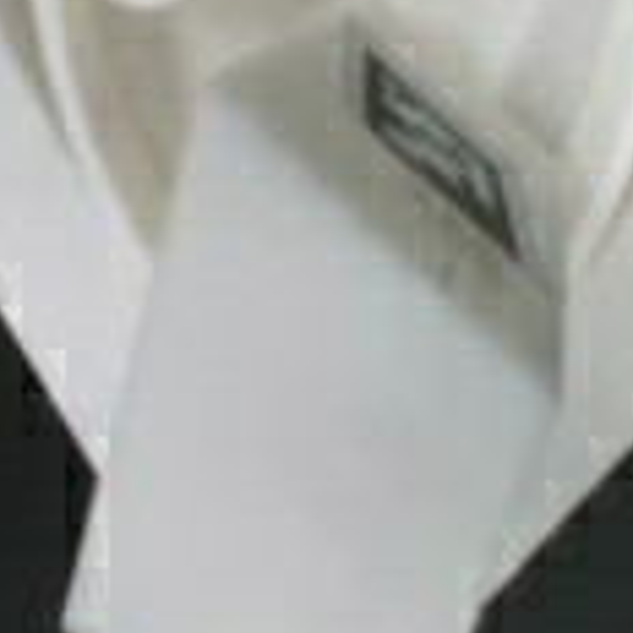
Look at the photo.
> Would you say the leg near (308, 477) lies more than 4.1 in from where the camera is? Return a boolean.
false
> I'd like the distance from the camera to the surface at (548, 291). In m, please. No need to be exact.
~0.10 m
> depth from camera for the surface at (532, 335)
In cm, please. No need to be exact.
~8 cm
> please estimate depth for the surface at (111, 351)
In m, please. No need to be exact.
~0.15 m
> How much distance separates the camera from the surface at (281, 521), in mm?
~81 mm
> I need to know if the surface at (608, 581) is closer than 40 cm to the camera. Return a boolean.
true
